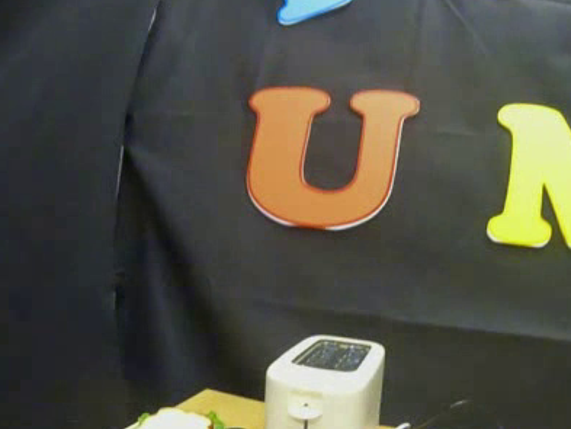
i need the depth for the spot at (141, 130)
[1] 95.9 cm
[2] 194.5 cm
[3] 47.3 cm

1

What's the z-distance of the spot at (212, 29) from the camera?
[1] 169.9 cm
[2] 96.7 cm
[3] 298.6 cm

2

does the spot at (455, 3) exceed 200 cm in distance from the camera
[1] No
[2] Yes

1

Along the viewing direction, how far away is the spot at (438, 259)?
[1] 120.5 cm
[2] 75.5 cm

2

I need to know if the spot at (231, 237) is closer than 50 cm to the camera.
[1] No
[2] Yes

1

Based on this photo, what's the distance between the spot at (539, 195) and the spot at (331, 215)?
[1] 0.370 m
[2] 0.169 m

1

